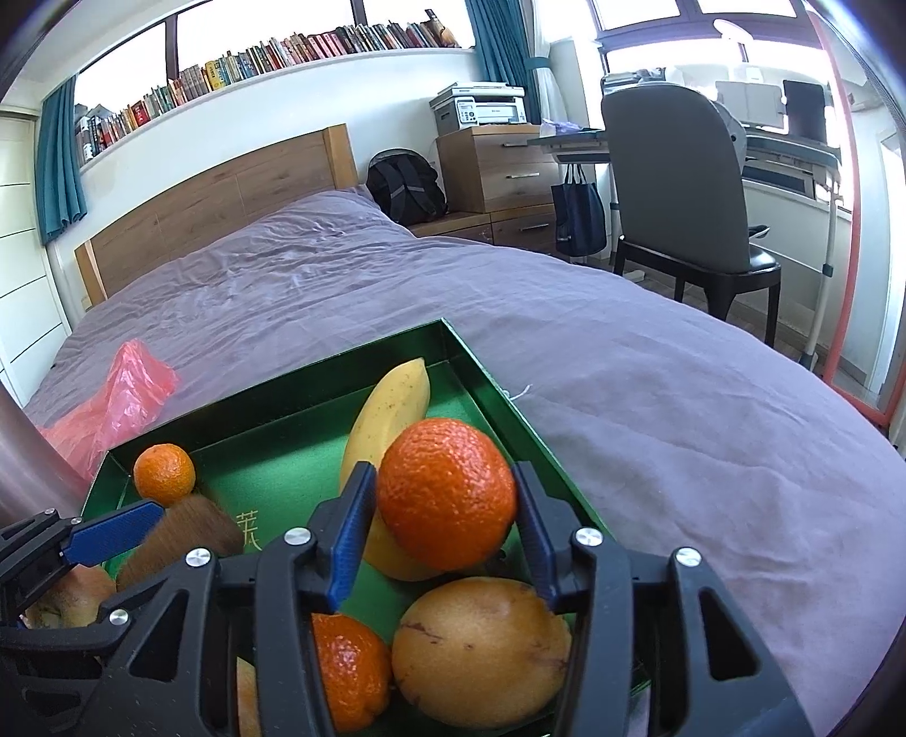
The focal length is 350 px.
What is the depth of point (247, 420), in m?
0.213
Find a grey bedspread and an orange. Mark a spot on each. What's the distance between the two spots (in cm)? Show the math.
Grey bedspread: pixel (693, 436), depth ≈ 13.4 cm
Orange: pixel (445, 479), depth ≈ 9.3 cm
Difference in the image plane ≈ 11.9 cm
Depth difference = 13.4 - 9.3 = 4.1 cm
Distance = sqrt(difference in the image plane^2 + depth difference^2) = sqrt(11.9^2 + 4.1^2) = 12.6 cm
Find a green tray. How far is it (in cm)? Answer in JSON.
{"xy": [265, 449], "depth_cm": 19.7}
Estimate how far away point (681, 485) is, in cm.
11.6
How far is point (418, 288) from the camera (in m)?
0.376
